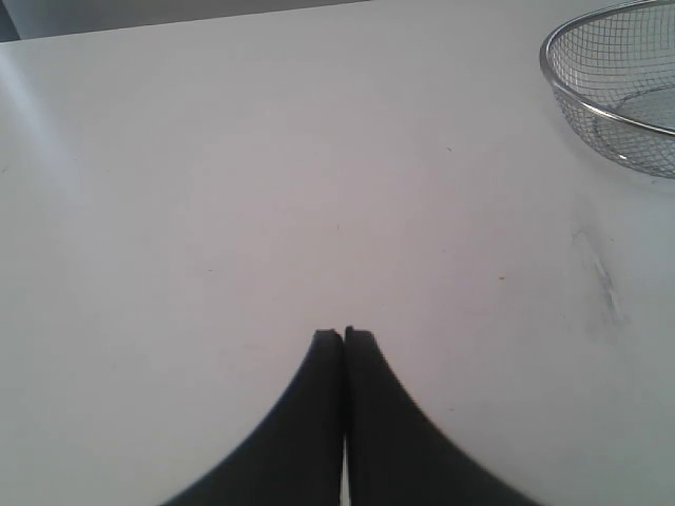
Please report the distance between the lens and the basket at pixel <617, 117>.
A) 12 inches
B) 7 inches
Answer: A)
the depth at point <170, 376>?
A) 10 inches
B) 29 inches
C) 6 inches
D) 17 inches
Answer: A)
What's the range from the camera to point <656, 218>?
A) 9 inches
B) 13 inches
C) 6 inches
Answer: B)
